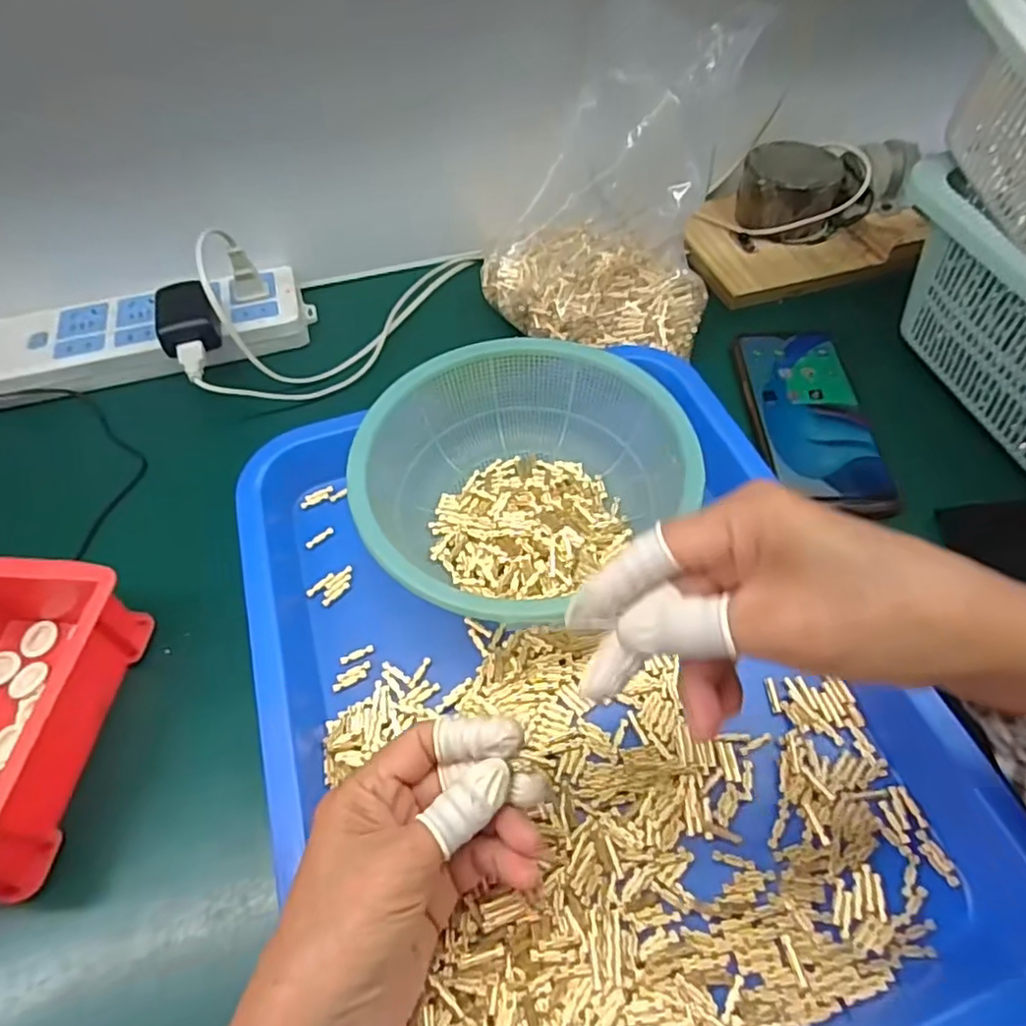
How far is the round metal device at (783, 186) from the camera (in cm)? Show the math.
Edges: (737, 185), (843, 184)
Real span across the view ≈ 8.9 cm
Span in the image = sqrt((843 - 737)^2 + (185 - 184)^2) = 106 px
Focal length ≈ 640 px
Distance from the camera = focal length * real span / span in the image = 640 * 8.9 / 106 = 53.7 cm
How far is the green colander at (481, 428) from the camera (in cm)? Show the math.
Edges: (346, 480), (706, 480)
Real span across the view ≈ 21.2 cm
Span in the image = 706 - 346 = 360 px
Distance from the camera = focal length * real span / span in the image = 640 * 21.2 / 360 = 37.7 cm
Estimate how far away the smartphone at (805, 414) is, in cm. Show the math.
Edges: (770, 334), (847, 511)
Real span across the view ≈ 13.1 cm
Span in the image = sqrt((847 - 770)^2 + (511 - 334)^2) = 193 px
Distance from the camera = focal length * real span / span in the image = 640 * 13.1 / 193 = 43.4 cm
